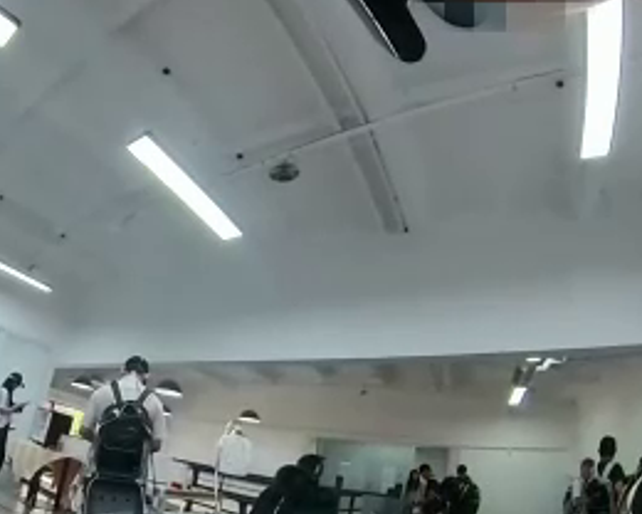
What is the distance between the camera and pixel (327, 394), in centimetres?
552.9 cm
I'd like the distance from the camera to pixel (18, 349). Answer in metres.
4.071 m
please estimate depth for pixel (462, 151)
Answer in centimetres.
326.7 cm
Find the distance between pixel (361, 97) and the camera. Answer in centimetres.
282.8 cm
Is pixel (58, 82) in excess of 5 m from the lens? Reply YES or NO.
NO
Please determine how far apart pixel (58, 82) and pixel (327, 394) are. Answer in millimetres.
5169 mm
